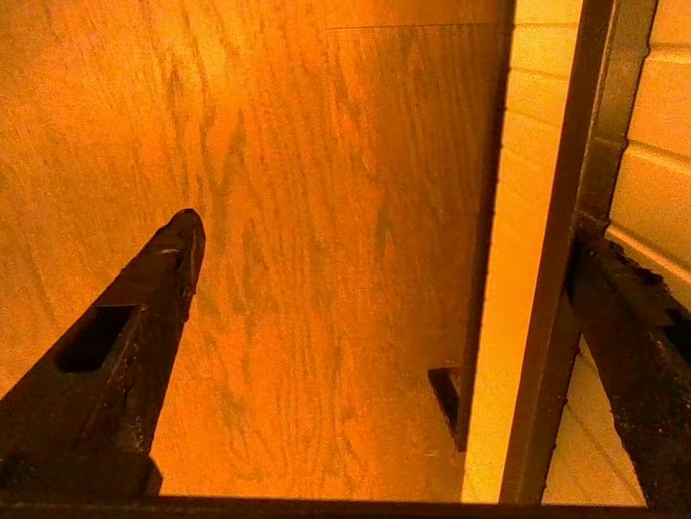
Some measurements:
(1) how far away is the dark slot handle located at (445, 392) from the camera in this shot
Measure in cm. Just the number.
Solution: 45.2
(2) Need the farther of pixel (356, 180) and pixel (183, 398) from the camera.
Solution: pixel (183, 398)
(3) What is the depth value of pixel (463, 55) (cm)? Just the number.
Solution: 33.8
(4) Does pixel (170, 46) sit beyond the 43 cm mark from the camera? Answer yes or no.
Solution: No.
(5) Which has more distance from the camera: pixel (171, 47) or pixel (272, 233)?
Solution: pixel (272, 233)
(6) Please tell me the depth of pixel (419, 166) as seen from the camera. Measure in cm. Just the number.
Solution: 37.3
